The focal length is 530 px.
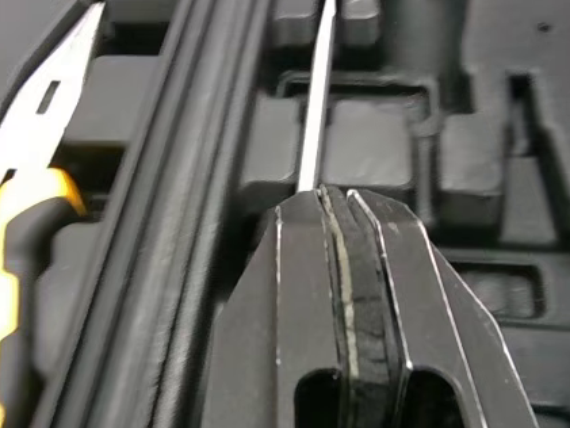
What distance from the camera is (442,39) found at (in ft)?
0.548

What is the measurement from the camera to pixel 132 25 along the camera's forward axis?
0.163 meters

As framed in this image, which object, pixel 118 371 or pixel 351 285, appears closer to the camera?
pixel 351 285

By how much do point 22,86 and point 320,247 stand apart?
0.387 ft

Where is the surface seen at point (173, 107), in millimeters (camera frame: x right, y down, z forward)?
(-27, -26, 131)

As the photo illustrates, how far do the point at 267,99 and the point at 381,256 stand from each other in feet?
0.266

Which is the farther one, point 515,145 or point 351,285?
point 515,145

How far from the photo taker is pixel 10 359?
10.2 centimetres

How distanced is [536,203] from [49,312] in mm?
113

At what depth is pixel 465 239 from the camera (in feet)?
0.408

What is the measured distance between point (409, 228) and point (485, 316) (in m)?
0.016

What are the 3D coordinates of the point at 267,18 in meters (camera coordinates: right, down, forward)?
(-0.005, -0.055, 0.152)

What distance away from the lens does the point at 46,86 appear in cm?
14.9

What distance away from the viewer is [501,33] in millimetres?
148

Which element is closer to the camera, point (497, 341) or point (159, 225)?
point (497, 341)

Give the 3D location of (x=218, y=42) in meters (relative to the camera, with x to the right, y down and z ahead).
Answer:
(-0.018, -0.046, 0.146)

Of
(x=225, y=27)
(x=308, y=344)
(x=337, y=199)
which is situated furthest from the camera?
(x=225, y=27)

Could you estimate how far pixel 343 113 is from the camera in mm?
134

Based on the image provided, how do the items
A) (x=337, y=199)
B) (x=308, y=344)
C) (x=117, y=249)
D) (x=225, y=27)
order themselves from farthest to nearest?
(x=225, y=27)
(x=117, y=249)
(x=337, y=199)
(x=308, y=344)

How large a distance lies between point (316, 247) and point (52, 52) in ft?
0.406

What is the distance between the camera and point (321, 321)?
0.060 metres

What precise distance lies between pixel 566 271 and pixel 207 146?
0.089 metres

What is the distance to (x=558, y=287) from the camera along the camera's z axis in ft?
0.388
